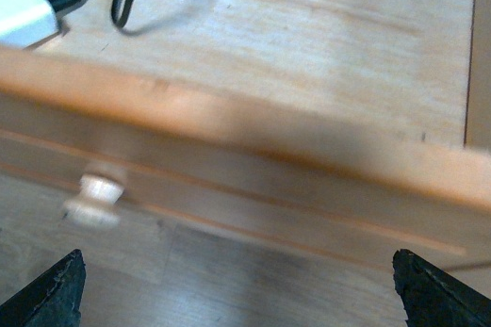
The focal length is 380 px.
- For a straight-on approach to the drawer @ 274,57, what lateral and vertical repositioning does the gripper need first?
(1) right: 3 cm, up: 2 cm (2) left: 3 cm, up: 2 cm
- (1) right: 3 cm, up: 2 cm
- Would moving the gripper 37 cm in its pointing direction leave it still before the drawer @ 274,57?
(1) No (2) Yes
- (1) No
